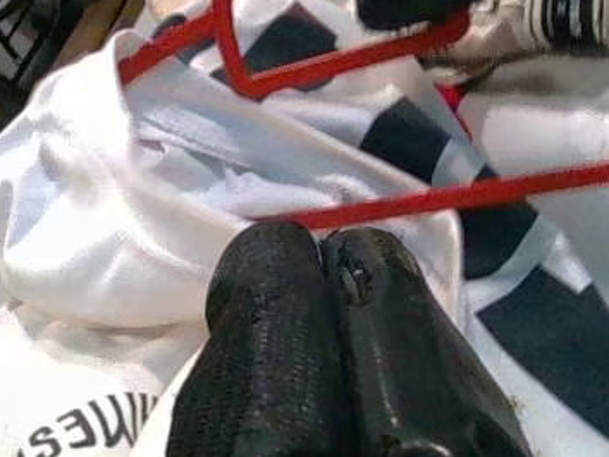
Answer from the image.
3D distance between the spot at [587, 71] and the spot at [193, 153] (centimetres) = 18
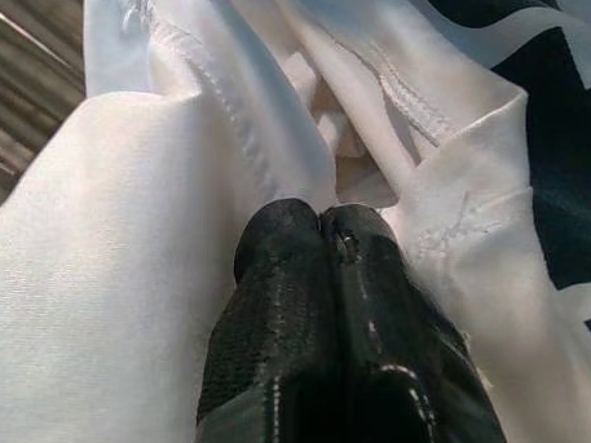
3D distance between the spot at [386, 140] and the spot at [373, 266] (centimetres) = 6
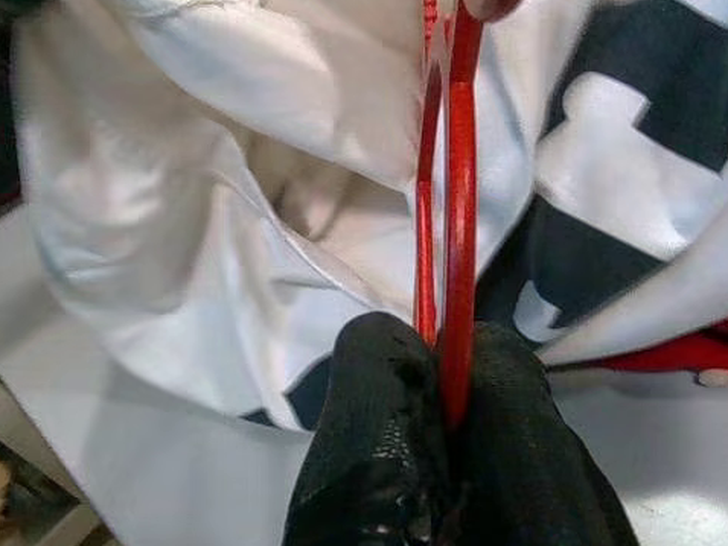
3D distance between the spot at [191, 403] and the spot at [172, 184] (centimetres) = 12
